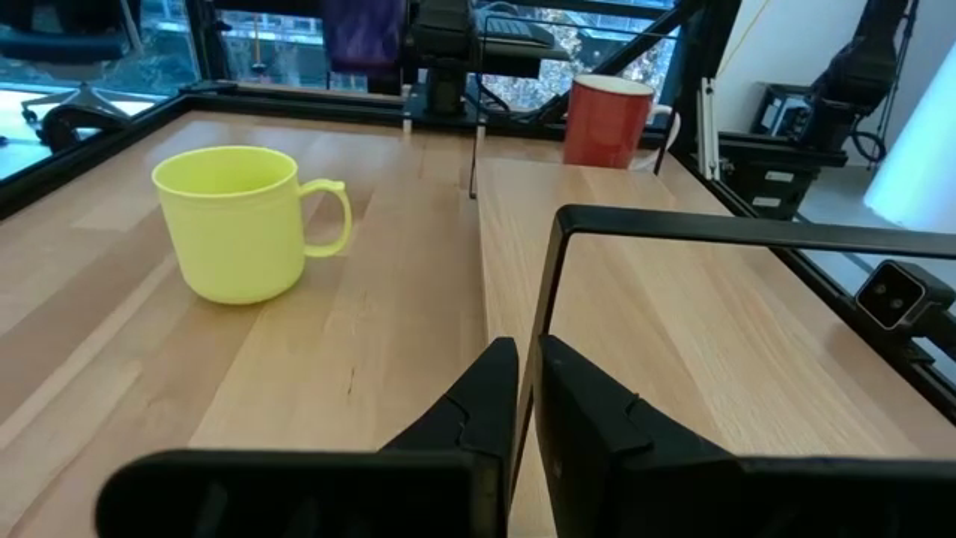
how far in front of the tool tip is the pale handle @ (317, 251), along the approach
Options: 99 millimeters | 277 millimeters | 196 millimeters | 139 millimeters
277 millimeters

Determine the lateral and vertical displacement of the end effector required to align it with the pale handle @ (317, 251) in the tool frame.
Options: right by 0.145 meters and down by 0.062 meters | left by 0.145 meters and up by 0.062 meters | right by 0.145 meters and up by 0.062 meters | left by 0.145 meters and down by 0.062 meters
left by 0.145 meters and down by 0.062 meters

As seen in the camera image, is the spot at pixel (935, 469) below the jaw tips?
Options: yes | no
yes

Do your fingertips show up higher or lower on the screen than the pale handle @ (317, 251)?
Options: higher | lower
lower

